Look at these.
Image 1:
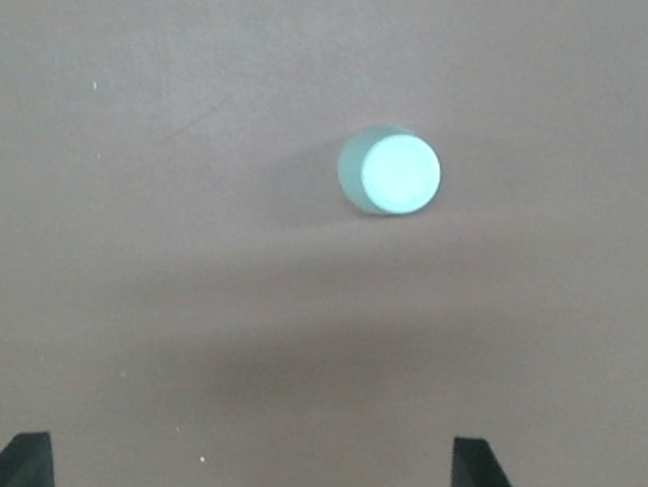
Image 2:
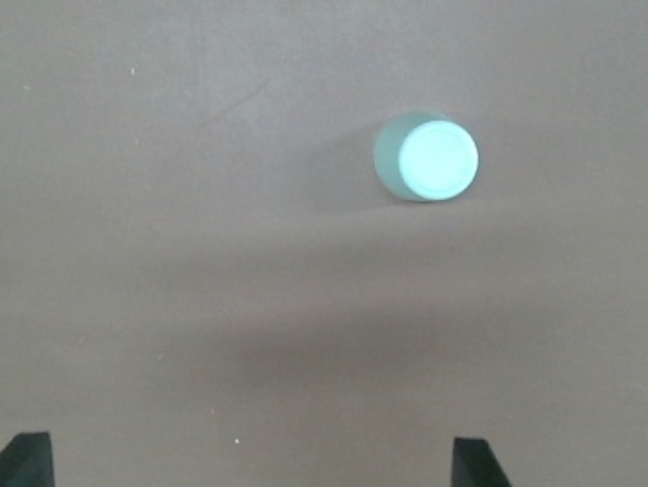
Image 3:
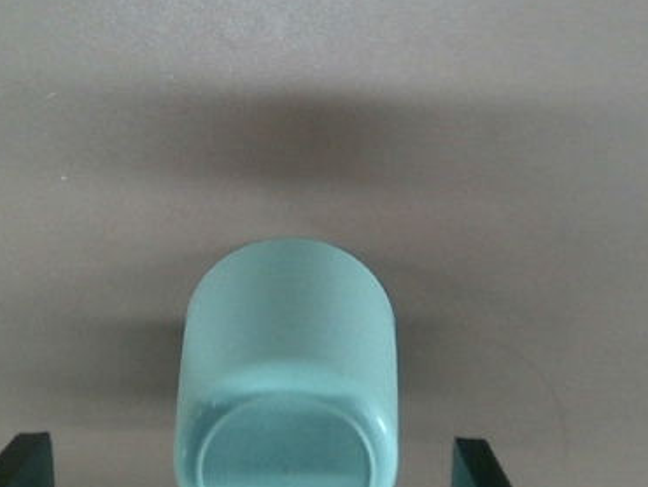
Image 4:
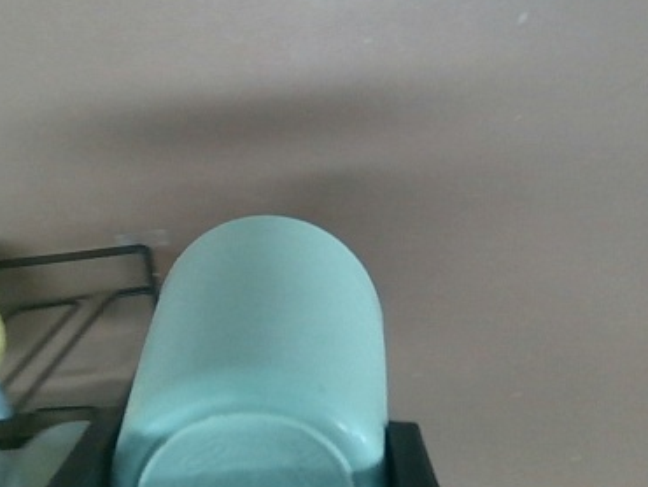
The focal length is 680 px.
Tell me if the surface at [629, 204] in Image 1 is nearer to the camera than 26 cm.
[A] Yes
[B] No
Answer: [B]
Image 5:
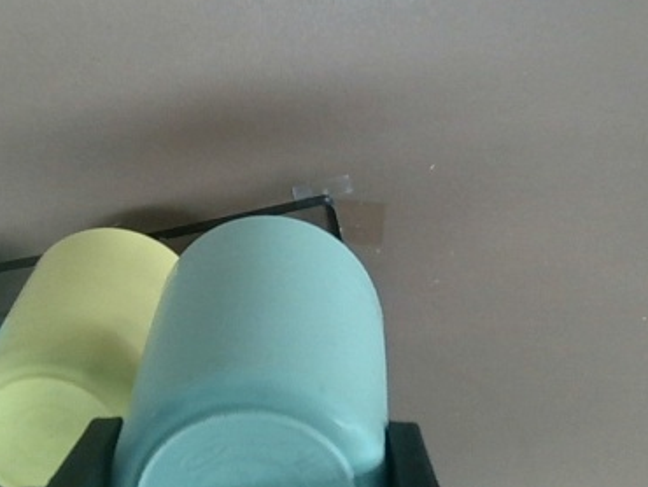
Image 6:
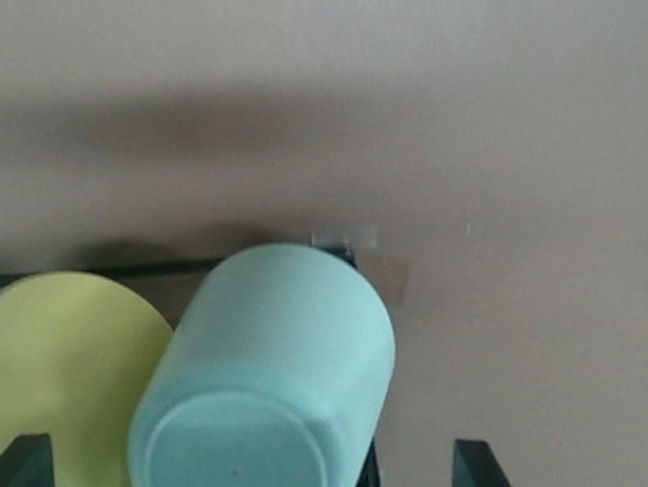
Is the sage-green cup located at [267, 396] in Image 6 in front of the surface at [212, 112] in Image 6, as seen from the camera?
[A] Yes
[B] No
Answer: [A]
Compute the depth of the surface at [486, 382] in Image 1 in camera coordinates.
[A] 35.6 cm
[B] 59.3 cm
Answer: [B]
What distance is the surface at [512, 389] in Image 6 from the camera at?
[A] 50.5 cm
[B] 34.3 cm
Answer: [B]
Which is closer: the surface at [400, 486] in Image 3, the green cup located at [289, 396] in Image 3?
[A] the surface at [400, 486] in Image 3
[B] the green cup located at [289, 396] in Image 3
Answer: [B]
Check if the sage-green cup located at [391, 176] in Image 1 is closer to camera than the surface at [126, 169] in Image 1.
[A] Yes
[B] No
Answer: [A]
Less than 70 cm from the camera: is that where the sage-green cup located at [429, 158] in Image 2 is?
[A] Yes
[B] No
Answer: [A]
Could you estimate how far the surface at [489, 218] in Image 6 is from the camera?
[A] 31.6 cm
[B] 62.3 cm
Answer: [A]
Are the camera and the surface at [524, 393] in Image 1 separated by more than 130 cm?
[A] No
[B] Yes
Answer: [A]
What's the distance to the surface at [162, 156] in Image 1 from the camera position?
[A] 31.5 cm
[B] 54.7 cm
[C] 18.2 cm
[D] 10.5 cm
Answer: [B]
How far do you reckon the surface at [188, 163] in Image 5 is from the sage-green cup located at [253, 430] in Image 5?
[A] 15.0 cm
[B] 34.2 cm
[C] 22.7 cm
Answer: [C]
